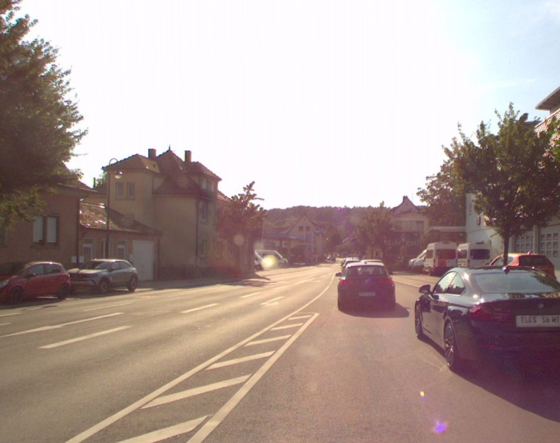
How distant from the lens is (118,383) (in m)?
6.77

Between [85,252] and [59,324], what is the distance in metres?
16.8

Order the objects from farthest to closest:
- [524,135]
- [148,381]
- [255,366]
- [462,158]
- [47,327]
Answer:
[462,158], [524,135], [47,327], [255,366], [148,381]

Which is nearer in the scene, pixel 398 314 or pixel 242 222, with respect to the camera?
pixel 398 314

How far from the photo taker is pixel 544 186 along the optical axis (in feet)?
53.5

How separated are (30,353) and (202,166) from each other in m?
39.2

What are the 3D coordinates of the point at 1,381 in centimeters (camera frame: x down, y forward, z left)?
(206, 720, 351)

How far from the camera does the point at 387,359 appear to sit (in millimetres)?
7442

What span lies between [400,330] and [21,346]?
23.6 ft

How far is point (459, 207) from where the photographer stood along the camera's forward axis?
53.9 m

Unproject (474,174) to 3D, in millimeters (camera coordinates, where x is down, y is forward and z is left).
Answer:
(-1622, 17662, -6945)

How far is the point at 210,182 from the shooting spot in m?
47.2

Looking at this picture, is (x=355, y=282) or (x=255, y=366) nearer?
(x=255, y=366)

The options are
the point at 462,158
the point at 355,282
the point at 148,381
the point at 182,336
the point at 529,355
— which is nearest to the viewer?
the point at 529,355

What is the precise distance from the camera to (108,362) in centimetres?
825

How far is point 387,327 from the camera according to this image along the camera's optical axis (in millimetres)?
11324

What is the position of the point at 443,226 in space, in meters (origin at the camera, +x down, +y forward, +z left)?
(0.51, 54.19, -17.86)

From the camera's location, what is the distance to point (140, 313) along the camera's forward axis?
15866 millimetres

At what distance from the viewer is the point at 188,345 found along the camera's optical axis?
941 cm

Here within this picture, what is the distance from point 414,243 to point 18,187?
141 feet

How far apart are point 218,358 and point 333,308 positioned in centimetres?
851

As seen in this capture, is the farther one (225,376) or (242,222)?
(242,222)

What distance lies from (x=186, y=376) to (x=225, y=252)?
135 ft
